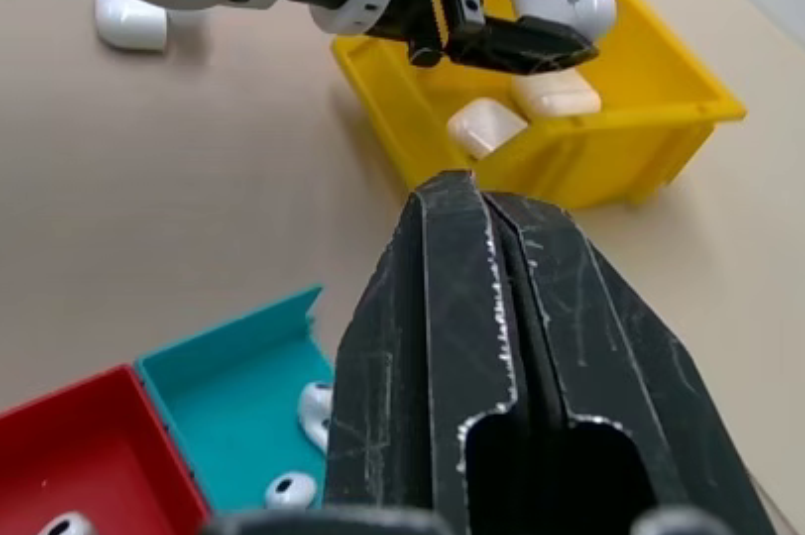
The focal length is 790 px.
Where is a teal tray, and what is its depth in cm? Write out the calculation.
Position in the image: (223, 387)
Edge pixels: (226, 324), (285, 469)
Size in pixels = √((285 − 226)² + (469 − 324)²) = 157 px
Actual size ≈ 5.2 cm
Depth = focal length × actual size / size in pixels = 790 × 5.2 / 157 = 26.2 cm
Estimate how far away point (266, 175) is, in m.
0.359
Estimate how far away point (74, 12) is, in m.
0.397
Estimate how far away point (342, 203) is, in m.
0.361
